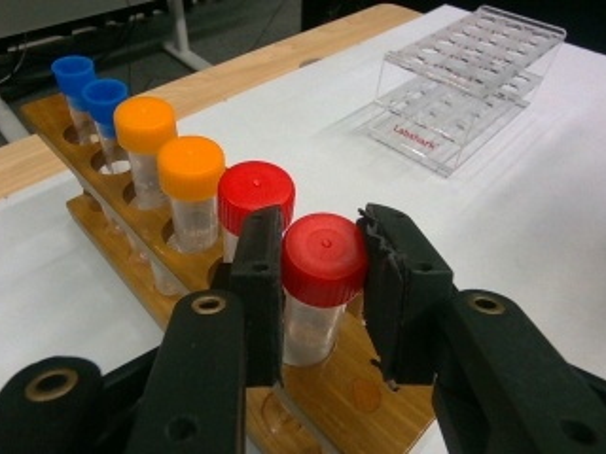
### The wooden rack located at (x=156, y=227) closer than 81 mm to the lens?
no

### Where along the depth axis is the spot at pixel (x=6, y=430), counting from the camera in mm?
46

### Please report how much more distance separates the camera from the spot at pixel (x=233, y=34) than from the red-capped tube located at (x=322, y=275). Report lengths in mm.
1874

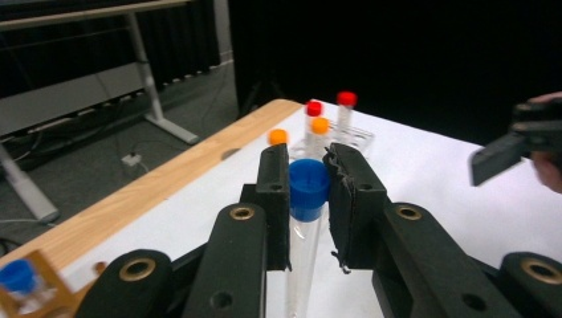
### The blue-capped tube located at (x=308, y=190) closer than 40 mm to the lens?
no

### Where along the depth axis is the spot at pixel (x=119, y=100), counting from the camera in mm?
2039

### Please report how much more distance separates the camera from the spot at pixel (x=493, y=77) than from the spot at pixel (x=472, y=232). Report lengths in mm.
484

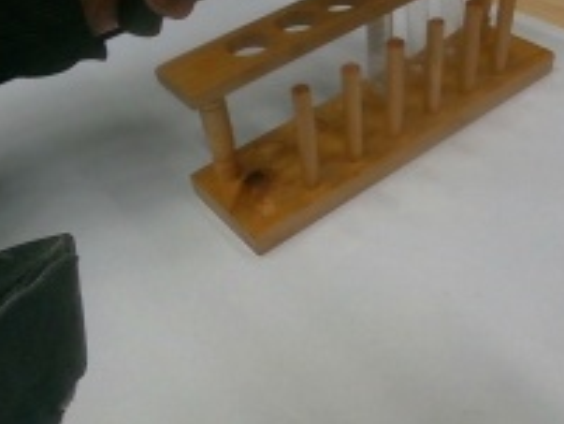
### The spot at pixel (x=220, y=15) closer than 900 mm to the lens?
yes

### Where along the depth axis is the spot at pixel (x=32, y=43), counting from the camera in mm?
288

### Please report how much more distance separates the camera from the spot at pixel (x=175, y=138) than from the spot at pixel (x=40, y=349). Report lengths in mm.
325

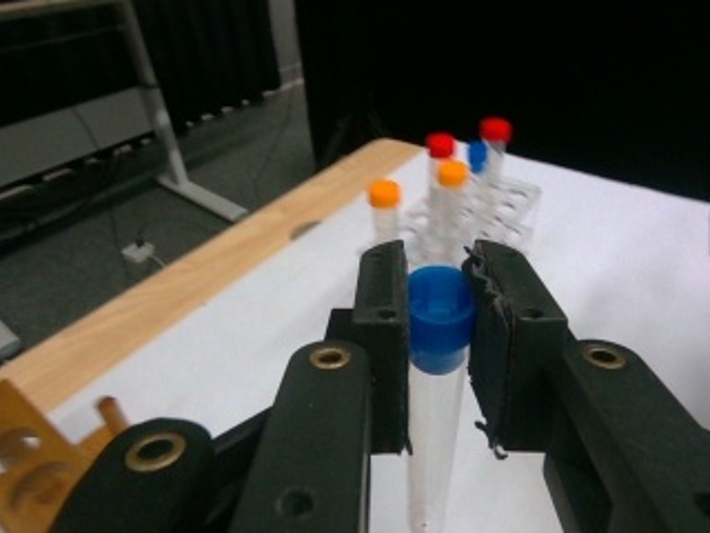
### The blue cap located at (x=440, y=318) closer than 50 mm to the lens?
no

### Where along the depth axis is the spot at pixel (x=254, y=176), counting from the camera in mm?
1934

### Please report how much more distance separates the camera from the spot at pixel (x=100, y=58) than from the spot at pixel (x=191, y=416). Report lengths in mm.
1537

